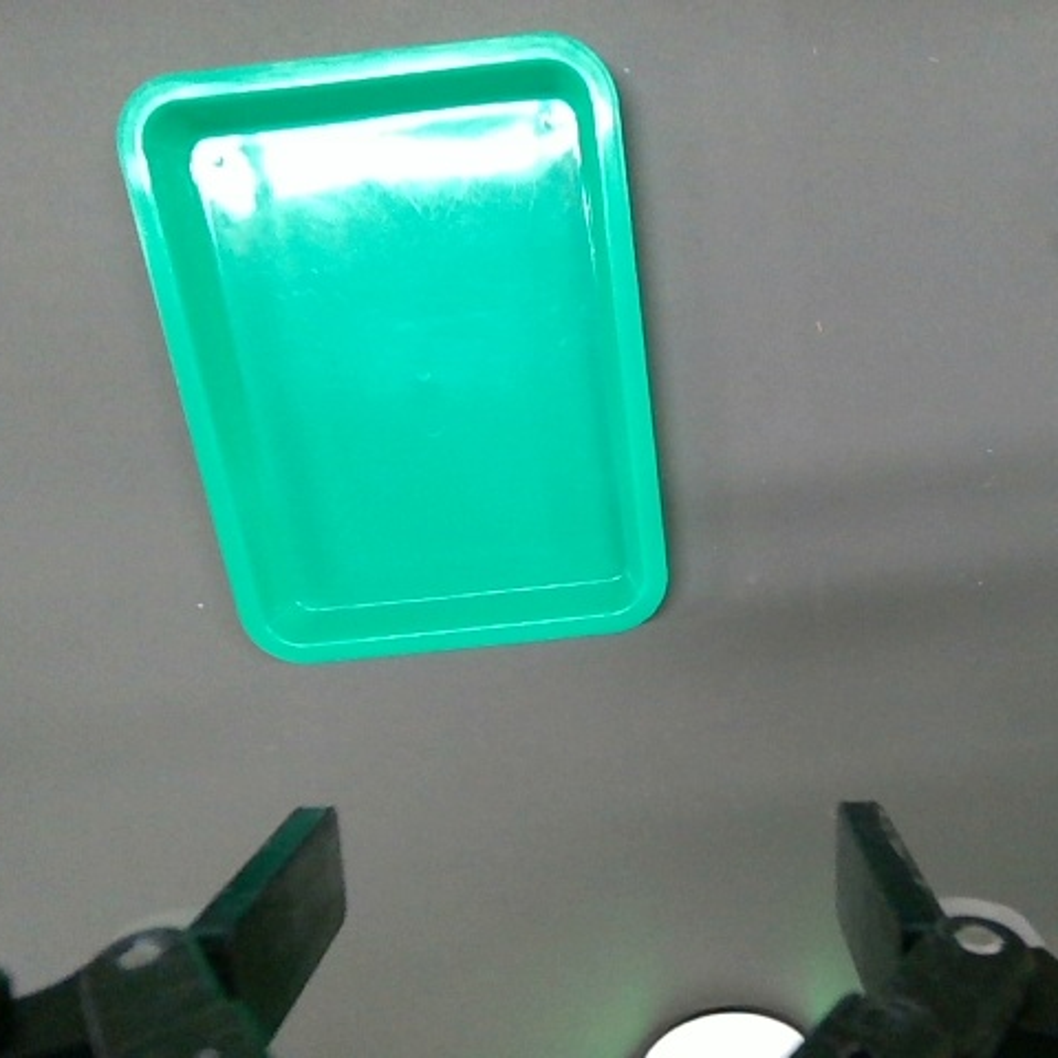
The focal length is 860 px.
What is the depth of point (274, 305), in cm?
50.2
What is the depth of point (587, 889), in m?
0.626
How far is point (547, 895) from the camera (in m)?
0.627
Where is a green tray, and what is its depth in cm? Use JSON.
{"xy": [386, 236], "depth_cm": 49.1}
